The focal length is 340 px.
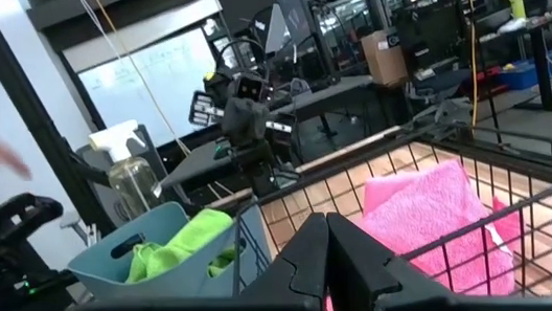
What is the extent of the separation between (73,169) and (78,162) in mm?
17

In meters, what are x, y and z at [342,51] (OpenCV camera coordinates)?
(0.557, -0.859, 2.847)

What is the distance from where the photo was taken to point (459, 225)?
0.997ft

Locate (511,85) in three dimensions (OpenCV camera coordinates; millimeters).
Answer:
(2819, -838, 3921)

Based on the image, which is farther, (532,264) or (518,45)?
(518,45)

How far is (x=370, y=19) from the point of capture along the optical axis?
8.886 ft

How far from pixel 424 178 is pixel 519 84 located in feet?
14.726

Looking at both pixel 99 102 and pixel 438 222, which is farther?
pixel 99 102

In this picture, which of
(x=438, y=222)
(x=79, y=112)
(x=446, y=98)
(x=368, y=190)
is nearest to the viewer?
(x=438, y=222)

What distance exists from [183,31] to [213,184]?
2.669m

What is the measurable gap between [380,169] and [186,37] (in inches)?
123.67

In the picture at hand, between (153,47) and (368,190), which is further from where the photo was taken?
(153,47)

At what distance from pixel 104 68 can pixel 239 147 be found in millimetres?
3095

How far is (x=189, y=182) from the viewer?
1166 millimetres

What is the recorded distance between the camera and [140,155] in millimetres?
663

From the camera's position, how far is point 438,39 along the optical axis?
2.329m

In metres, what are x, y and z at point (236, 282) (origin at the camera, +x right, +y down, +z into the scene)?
(-0.030, 0.097, 0.258)

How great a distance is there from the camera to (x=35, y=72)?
2.971 m

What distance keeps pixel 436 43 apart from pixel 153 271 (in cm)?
247.9

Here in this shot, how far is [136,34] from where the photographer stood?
331.6 centimetres

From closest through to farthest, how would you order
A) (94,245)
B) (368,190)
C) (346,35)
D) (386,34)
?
(368,190) < (94,245) < (386,34) < (346,35)

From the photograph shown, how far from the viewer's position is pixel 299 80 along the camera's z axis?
1.487 m

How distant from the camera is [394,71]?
8.079ft
